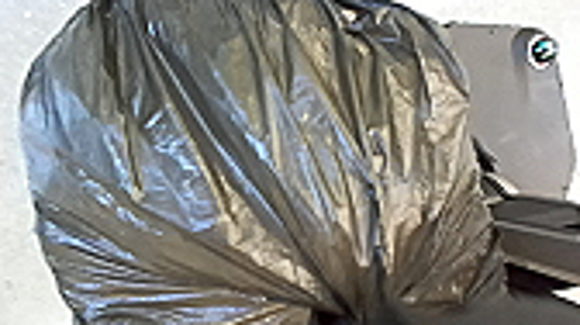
How far away does the point at [129, 247] sit from the point where this was shot? [cm] No need to be exact.
Answer:
17 cm.
How far does the camera sit from the point at [491, 84]? [cm] No need to be exact.
Answer:
52 cm.
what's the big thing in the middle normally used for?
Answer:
holding trash
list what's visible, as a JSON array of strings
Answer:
["dark plastic bag", "grey panel with a small round dark and teal spot", "dark bar-like parts", "pale background"]
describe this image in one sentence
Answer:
A shiny dark plastic bag, gathered toward the bottom, fills most of the view against a pale background, with a grey panel and dark bar-like parts on the right.
